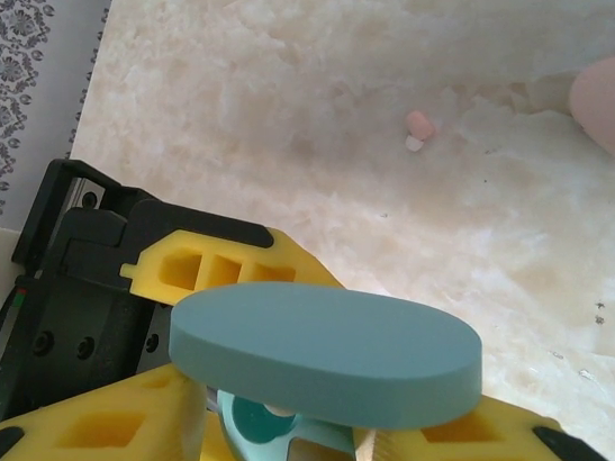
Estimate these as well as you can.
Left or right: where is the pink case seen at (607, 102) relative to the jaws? Right
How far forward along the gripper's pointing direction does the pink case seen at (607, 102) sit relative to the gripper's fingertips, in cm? About 17.0 cm
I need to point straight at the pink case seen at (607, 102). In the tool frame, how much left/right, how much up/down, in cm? 18.0 cm to the right and 2.3 cm up
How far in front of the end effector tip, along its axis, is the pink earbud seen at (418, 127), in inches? About 9.3 in
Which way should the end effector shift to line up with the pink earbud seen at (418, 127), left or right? Right
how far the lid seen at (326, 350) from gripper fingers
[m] About 0.029 m
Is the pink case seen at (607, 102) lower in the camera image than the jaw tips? No
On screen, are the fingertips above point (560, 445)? Yes
